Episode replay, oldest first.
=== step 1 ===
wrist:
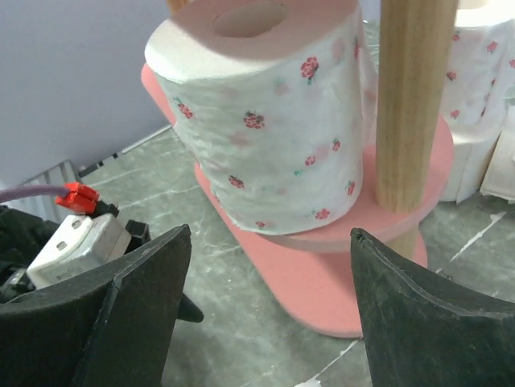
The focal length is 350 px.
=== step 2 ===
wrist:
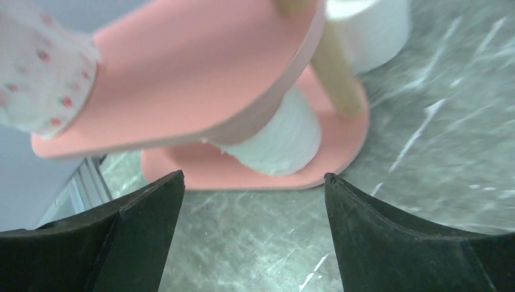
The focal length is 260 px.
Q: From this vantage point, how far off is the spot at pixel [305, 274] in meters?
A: 0.296 m
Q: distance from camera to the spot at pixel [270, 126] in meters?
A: 0.234 m
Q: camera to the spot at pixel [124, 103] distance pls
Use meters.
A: 0.245 m
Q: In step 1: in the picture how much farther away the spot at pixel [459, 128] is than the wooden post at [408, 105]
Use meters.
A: 0.220 m
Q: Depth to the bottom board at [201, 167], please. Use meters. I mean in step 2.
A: 0.397 m
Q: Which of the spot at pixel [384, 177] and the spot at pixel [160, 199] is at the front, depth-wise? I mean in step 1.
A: The spot at pixel [384, 177]
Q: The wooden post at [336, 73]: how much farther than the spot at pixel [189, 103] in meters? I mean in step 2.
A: 0.041 m
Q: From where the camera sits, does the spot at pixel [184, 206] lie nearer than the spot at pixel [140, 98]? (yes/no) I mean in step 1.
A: Yes
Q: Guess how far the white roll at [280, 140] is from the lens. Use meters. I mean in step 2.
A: 0.254 m
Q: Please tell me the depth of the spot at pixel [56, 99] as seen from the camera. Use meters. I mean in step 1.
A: 0.612 m
